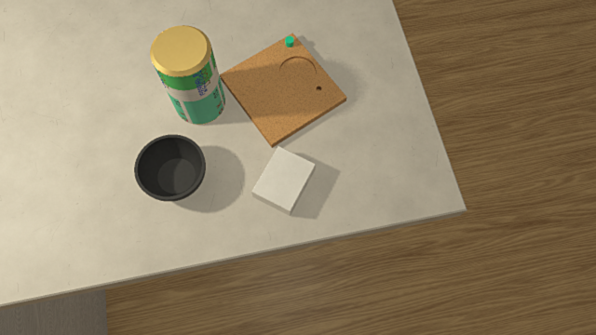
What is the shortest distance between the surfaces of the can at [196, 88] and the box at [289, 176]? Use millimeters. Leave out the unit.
93
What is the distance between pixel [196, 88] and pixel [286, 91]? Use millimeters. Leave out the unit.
134
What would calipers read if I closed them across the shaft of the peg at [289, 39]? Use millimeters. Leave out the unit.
12
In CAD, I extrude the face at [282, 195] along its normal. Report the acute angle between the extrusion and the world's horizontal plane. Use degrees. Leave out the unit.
90
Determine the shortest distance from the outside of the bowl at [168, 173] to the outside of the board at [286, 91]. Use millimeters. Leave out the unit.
80
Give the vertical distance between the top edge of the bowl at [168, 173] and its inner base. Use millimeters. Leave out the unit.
33
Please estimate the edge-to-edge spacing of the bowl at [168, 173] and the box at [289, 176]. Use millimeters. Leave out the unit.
59
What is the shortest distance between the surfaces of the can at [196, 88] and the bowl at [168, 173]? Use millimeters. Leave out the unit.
31
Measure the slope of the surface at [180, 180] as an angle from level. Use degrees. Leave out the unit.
0
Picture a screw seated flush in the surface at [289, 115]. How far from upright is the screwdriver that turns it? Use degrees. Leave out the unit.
0
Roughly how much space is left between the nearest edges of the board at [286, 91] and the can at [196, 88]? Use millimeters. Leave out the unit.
8
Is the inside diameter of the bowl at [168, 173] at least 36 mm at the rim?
yes
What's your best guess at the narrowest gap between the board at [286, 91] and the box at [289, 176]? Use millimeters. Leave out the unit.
11
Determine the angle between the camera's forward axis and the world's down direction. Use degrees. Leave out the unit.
21
